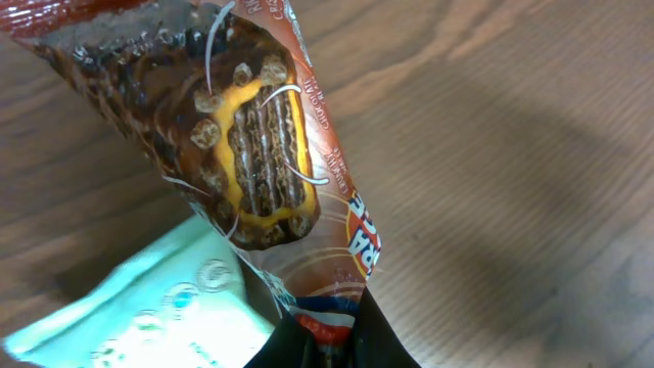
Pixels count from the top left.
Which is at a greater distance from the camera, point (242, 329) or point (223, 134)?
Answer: Point (242, 329).
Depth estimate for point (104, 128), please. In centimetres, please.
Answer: 15.5 centimetres.
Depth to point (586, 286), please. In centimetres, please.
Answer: 21.6 centimetres.
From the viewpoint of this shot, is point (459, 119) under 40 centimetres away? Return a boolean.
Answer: True
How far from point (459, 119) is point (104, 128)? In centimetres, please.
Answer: 19.1 centimetres.
